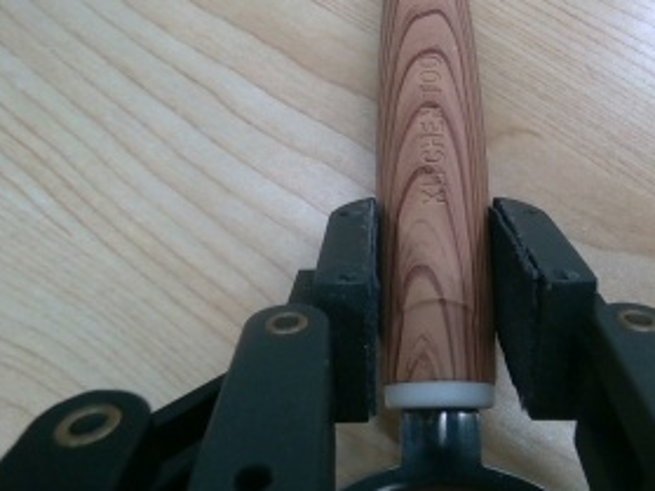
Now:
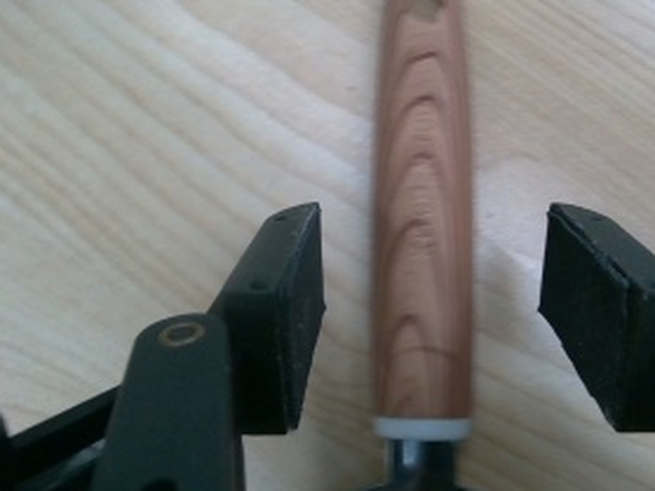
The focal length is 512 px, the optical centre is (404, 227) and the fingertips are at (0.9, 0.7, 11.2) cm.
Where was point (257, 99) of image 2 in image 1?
[255, 78]
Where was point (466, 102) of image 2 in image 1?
[473, 59]
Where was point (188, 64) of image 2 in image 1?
[188, 46]
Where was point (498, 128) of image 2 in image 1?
[499, 105]
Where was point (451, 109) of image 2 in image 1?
[460, 61]
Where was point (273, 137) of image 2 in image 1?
[270, 113]
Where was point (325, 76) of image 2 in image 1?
[324, 58]
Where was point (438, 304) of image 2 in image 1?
[452, 252]
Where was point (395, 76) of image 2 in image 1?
[398, 34]
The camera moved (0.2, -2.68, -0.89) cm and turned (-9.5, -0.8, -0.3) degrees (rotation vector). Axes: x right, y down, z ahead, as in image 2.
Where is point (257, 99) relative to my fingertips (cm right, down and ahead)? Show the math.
Match in image 1: (255, 78)
Lens distortion: small
Without the rotation = (255, 78) rotated by (9.5, 0.8, 0.3) degrees = (254, -20)
Disparity in y = -20 − 99 = -119 px
Pixels from centre = -20 − 227 = -247 px
Depth = (focal length × move down − pixels from centre × move ahead) ÷ disparity = (512 × (-2.68) − (-247) × (-0.89)) ÷ (-119) = (-1372.16 − 219.83) ÷ (-119) = -1591.99 ÷ (-119) = 13.4 cm
Right of the camera = (x − centre x) × depth ÷ focal length = (257 − 404) × 13.4 ÷ 512 = -3.8 cm
Down from the camera = (y − centre y) × depth ÷ focal length = (99 − 227) × 13.4 ÷ 512 = -3.4 cm
From the fingertips = (right, down, depth) − fingertips = (-3.8, -3.4, 13.4) − (0.9, 0.7, 11.2) = (-4.7, -4.1, 2.2) cm
If I closed now, would that point be between the fingertips? no
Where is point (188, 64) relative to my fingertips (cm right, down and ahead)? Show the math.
Match in image 1: (188, 46)
Lens distortion: small
Without the rotation = (188, 46) rotated by (9.5, 0.8, 0.3) degrees = (181, -56)
Disparity in y = -56 − 64 = -120 px
Pixels from centre = -56 − 227 = -283 px
Depth = (focal length × move down − pixels from centre × move ahead) ÷ disparity = (512 × (-2.68) − (-283) × (-0.89)) ÷ (-120) = (-1372.16 − 251.87) ÷ (-120) = -1624.03 ÷ (-120) = 13.5 cm
Right of the camera = (x − centre x) × depth ÷ focal length = (188 − 404) × 13.5 ÷ 512 = -5.7 cm
Down from the camera = (y − centre y) × depth ÷ focal length = (64 − 227) × 13.5 ÷ 512 = -4.3 cm
From the fingertips = (right, down, depth) − fingertips = (-5.7, -4.3, 13.5) − (0.9, 0.7, 11.2) = (-6.6, -5.0, 2.3) cm
If I closed now, would that point be between the fingertips? no
